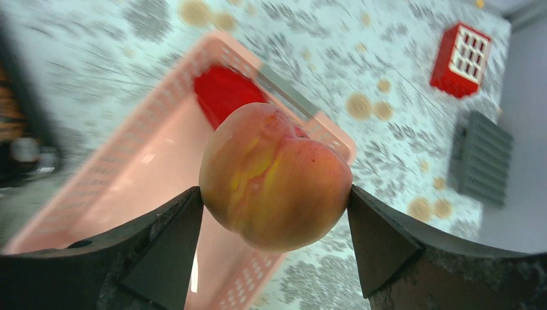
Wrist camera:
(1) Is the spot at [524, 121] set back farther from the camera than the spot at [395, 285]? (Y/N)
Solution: Y
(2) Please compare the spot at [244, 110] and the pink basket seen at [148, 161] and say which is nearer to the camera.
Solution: the spot at [244, 110]
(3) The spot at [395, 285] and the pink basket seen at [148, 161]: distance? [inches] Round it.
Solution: 13in
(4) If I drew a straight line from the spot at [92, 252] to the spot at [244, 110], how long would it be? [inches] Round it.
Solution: 4in
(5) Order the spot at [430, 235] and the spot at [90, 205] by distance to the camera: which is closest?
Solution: the spot at [430, 235]
